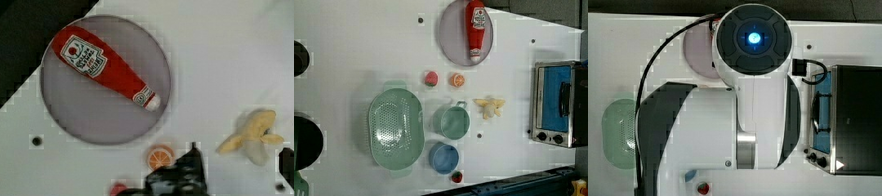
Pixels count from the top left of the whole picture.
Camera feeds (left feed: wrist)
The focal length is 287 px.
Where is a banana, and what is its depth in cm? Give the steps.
Position in the image: (252, 135)
Opposite edges: (239, 125), (265, 150)
Size in the image = √((265 - 239)² + (150 - 125)²) = 36 px
Physical size ≈ 7.1 cm
Distance = focal length × physical size / size in the image = 287 × 7.1 / 36 = 56.6 cm
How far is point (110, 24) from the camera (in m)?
0.578
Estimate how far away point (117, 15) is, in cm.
58.2
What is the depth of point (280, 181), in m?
0.576
